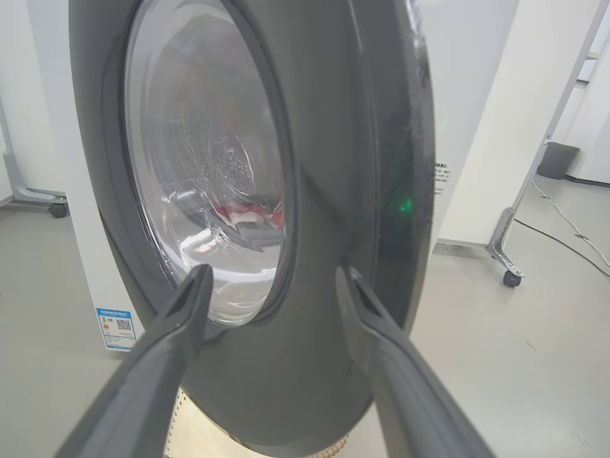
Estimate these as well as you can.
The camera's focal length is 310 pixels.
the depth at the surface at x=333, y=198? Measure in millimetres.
Roughly 125 mm.
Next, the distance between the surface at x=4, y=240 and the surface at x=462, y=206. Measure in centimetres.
Roughly 153.3 cm.
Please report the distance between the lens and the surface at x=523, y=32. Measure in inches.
Roughly 35.2 in.
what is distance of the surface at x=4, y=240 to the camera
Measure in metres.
Roughly 0.881 m.
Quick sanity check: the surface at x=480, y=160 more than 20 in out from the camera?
Yep.
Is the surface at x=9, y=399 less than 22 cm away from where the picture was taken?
Nope.
